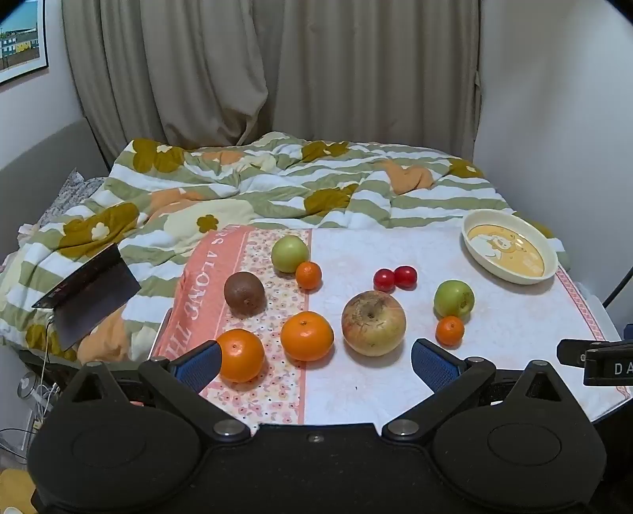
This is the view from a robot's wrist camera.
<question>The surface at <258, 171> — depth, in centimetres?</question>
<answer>Looks like 100.3 cm.</answer>
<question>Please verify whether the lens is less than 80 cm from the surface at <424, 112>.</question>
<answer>no</answer>
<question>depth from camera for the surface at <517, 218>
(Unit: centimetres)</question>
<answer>That's 48.0 cm.</answer>
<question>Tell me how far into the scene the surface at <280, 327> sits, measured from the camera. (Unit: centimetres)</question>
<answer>Close to 36.0 cm.</answer>
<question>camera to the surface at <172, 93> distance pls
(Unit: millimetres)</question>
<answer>1109 mm.</answer>
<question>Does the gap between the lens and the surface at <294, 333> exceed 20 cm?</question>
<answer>yes</answer>
